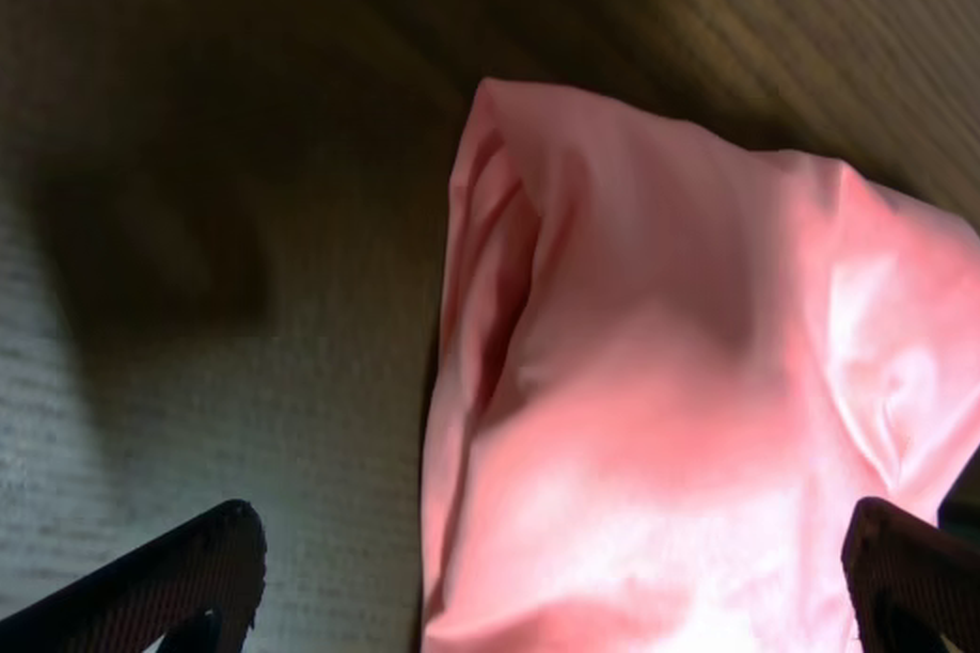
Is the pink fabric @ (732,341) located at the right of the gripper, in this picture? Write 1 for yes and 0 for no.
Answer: 1
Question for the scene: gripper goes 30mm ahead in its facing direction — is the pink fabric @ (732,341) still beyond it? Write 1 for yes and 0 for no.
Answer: 1
